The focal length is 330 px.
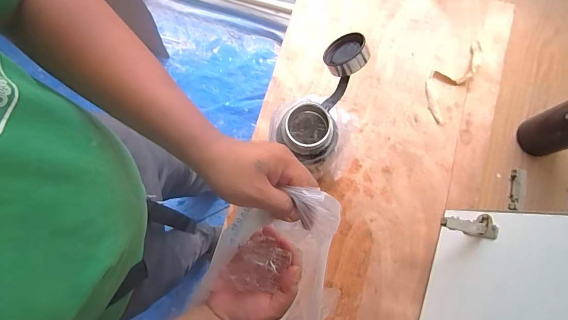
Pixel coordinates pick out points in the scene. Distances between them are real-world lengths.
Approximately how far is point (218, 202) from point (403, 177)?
804 mm

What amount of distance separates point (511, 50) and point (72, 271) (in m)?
0.848

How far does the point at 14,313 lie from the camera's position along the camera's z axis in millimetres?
217

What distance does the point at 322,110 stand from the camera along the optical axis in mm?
429

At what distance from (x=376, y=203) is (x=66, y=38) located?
54.4cm

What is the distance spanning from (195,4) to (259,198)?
1353 mm

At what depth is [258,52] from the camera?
1.375 metres

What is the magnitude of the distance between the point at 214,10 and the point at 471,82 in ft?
3.619

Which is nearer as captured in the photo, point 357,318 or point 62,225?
point 62,225

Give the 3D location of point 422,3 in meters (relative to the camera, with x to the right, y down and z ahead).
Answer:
(0.299, -0.339, 0.716)

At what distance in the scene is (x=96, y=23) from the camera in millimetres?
301

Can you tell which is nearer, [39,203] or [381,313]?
[39,203]

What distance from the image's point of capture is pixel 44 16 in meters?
0.292

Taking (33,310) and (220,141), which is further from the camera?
(220,141)

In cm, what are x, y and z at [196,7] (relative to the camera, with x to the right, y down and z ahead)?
(-37.2, -64.9, 141.0)

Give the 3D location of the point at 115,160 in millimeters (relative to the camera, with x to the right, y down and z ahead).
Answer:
(-177, 0, 348)

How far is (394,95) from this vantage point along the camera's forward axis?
680 millimetres

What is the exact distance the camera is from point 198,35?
1410mm

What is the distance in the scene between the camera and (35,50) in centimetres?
31.9

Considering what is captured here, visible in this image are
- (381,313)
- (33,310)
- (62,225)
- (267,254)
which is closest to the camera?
(33,310)

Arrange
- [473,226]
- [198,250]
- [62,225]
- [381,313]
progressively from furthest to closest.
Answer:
[198,250]
[381,313]
[473,226]
[62,225]

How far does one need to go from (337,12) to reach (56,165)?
630 mm

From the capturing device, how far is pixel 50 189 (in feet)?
0.846
